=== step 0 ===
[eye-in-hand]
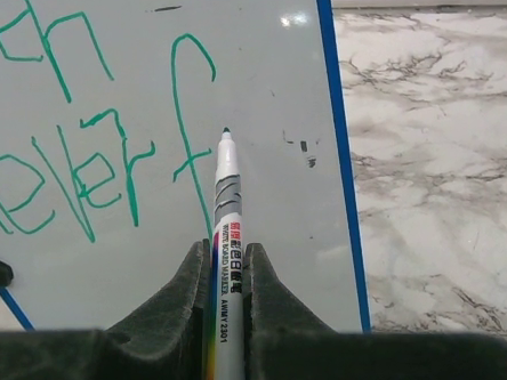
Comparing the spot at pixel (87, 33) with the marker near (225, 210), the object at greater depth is the spot at pixel (87, 33).
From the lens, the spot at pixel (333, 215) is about 23.7 centimeters away.
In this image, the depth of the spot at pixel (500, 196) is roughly 36.9 centimeters.
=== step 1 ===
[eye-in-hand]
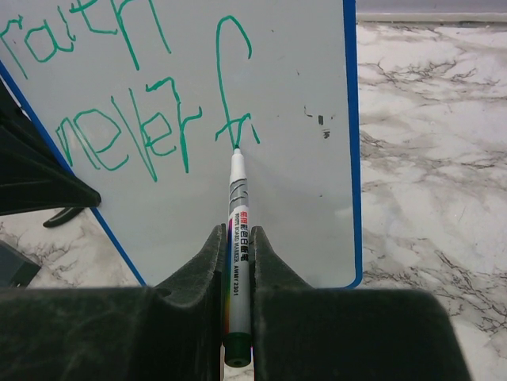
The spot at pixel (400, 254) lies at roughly 29.8 centimeters from the camera.
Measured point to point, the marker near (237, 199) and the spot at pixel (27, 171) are 16.5 centimeters apart.
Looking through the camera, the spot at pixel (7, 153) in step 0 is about 21.3 centimeters away.
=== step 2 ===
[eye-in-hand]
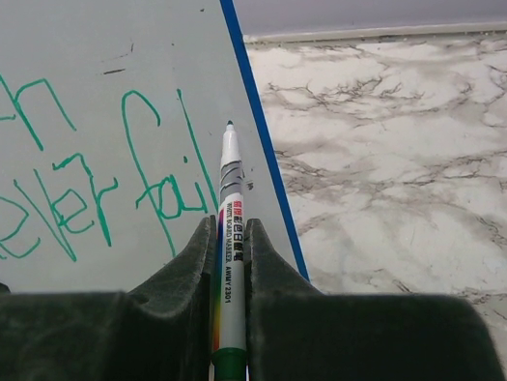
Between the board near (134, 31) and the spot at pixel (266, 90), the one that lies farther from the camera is the spot at pixel (266, 90).
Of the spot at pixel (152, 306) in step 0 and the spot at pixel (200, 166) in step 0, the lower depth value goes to the spot at pixel (152, 306) in step 0.
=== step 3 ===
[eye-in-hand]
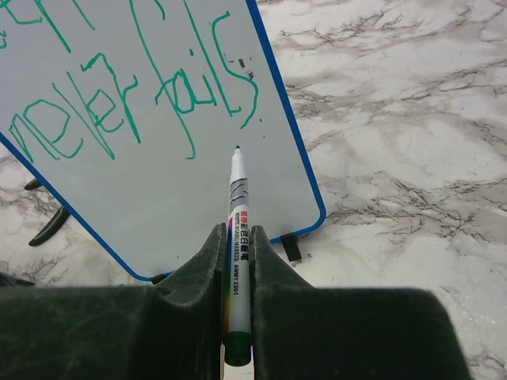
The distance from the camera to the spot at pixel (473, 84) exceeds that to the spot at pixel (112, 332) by 30.2 centimeters.
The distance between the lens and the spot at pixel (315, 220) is 29.1 centimeters.
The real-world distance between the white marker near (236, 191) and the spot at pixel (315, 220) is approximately 14.9 centimeters.
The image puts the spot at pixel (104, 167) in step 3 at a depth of 24.8 centimeters.
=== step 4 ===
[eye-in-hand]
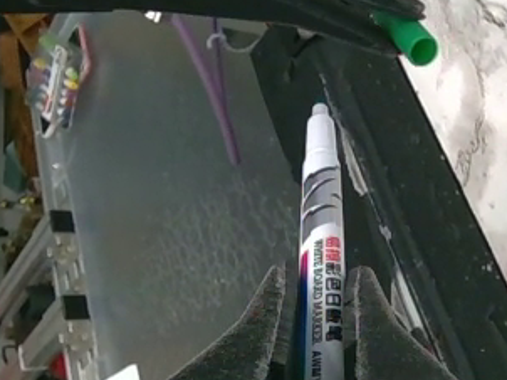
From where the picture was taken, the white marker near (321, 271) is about 13.6 centimeters away.
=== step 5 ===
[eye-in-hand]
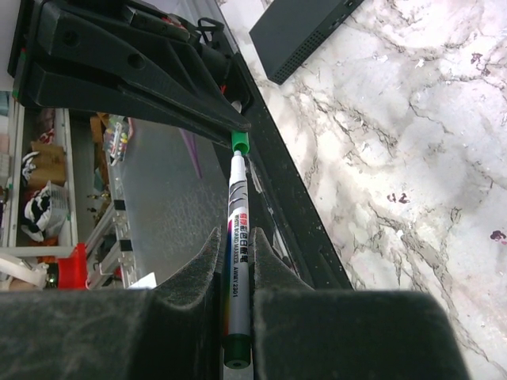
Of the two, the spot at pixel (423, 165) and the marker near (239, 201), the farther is the spot at pixel (423, 165).
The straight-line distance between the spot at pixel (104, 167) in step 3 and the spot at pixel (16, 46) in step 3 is 9.5 centimeters.
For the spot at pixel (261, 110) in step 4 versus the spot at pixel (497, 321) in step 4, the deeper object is the spot at pixel (261, 110) in step 4.
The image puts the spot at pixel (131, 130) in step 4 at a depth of 74.7 centimeters.
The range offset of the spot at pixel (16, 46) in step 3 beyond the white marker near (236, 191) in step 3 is 3.4 centimeters.
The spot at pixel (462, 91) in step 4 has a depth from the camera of 37.9 centimeters.
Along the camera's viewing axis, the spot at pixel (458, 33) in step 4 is 38.5 centimeters out.
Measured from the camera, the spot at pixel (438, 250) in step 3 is 27.3 centimeters away.
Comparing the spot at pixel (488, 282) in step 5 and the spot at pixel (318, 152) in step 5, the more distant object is the spot at pixel (318, 152) in step 5.
